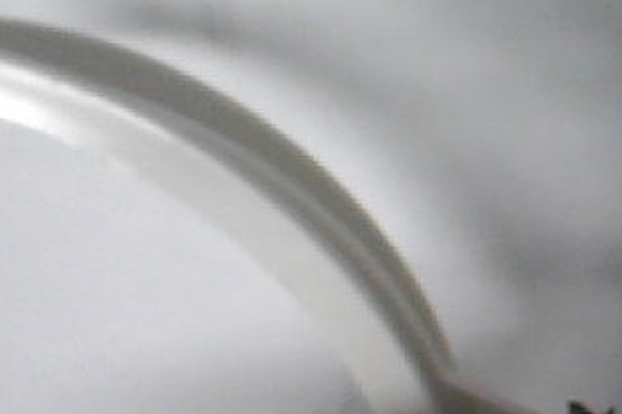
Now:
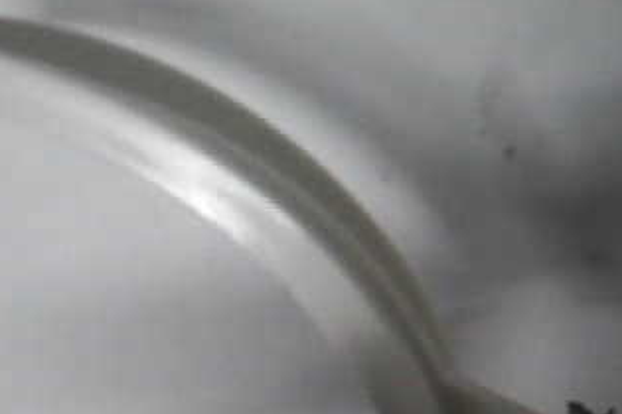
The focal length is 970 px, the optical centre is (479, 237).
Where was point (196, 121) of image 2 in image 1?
moved
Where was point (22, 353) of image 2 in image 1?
out of view
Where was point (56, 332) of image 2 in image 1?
out of view
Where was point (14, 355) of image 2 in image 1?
out of view
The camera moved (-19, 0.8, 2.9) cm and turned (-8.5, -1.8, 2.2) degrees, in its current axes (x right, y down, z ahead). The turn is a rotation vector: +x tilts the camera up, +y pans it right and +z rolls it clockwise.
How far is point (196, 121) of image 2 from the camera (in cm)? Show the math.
In image 1: it moved, so can't triangulate
Depth ≈ 9.4 cm
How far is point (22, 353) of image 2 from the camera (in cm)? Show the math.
In image 1: out of view, so can't triangulate
Depth ≈ 14.6 cm
